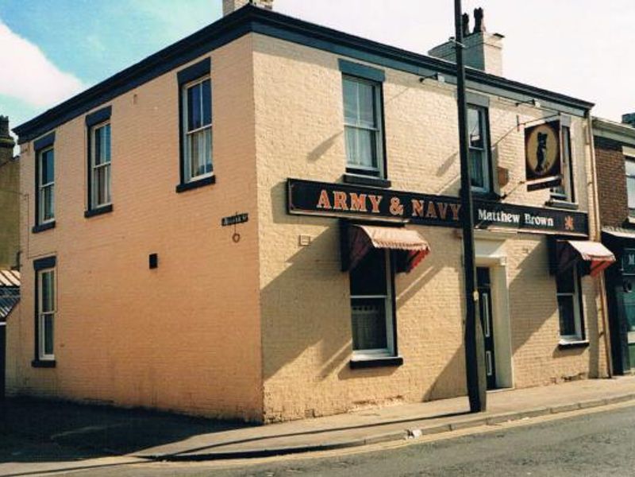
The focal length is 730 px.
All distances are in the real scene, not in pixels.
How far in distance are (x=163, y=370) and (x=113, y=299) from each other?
97.6 inches

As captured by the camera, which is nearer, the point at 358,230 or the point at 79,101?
the point at 358,230

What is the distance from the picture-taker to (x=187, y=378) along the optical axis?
13.5m

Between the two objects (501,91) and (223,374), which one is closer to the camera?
(223,374)

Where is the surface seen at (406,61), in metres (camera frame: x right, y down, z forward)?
(1.81, -3.61, 14.92)

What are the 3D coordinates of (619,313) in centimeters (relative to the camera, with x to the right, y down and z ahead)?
(767, 190, 1855)

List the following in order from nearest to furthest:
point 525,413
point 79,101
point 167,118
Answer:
point 525,413 < point 167,118 < point 79,101

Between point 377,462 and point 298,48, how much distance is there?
25.2 feet

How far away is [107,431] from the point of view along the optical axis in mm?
11977

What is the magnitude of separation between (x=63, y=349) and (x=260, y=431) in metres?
7.93

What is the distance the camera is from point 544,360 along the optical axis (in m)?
16.7

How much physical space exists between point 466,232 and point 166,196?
5.88 m

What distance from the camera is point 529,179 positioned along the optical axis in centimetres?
1642

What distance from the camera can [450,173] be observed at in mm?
15477

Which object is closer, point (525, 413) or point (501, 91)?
point (525, 413)

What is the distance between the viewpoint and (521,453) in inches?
341

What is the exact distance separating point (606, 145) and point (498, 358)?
7.07 metres

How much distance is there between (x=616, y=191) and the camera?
19312 millimetres

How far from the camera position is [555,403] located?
13.0 meters

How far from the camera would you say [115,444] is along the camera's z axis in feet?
35.2

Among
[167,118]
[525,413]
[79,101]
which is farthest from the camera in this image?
[79,101]

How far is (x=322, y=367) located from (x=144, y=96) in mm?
6861

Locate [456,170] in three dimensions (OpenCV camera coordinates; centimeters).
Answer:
(298, -145, 1564)
